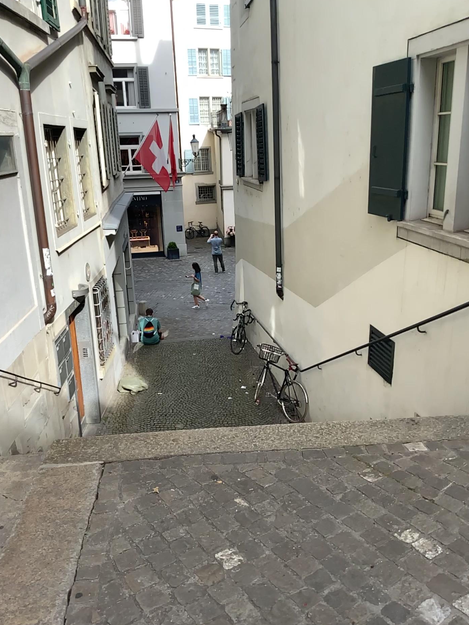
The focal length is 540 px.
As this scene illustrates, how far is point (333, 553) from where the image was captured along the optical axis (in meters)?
2.09

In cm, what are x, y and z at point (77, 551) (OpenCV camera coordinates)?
(-63, 96, 218)

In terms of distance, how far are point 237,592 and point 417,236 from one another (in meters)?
3.43

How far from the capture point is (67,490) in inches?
101

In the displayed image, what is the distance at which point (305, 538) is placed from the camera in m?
2.19

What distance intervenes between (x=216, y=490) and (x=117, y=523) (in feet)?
1.56

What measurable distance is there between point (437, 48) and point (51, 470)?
3.97 metres

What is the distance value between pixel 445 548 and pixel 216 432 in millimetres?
1382

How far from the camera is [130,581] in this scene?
2004 millimetres

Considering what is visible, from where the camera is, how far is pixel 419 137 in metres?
4.38

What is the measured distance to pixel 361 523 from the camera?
7.40 feet

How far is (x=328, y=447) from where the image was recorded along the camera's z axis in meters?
2.88

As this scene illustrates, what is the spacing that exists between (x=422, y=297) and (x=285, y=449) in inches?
92.2

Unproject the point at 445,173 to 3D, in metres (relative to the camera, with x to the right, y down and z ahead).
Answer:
(1.68, -1.11, 4.30)

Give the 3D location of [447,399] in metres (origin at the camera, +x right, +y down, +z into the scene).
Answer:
(1.80, 0.73, 4.57)

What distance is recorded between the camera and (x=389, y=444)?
114 inches

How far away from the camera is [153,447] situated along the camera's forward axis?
9.74 feet

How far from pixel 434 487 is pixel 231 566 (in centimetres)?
103
